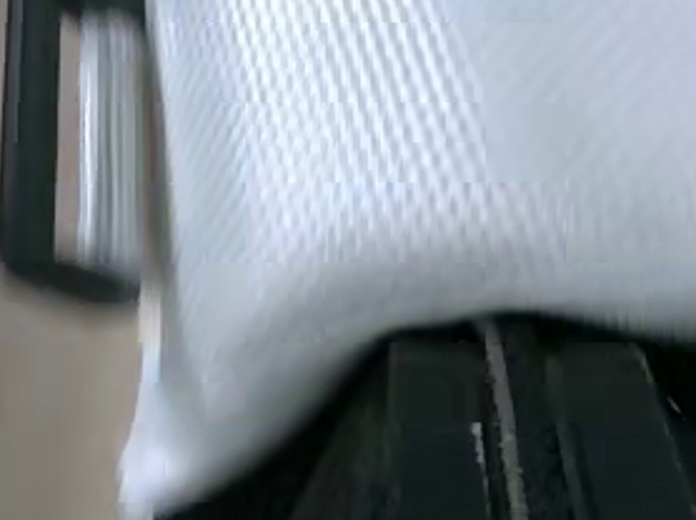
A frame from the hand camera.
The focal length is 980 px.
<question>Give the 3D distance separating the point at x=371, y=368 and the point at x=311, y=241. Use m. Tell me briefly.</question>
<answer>Close to 0.011 m.</answer>
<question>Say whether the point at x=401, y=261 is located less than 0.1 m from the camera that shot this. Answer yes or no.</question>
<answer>Yes</answer>
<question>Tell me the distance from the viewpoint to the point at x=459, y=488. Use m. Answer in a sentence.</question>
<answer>It's roughly 0.061 m from the lens.</answer>
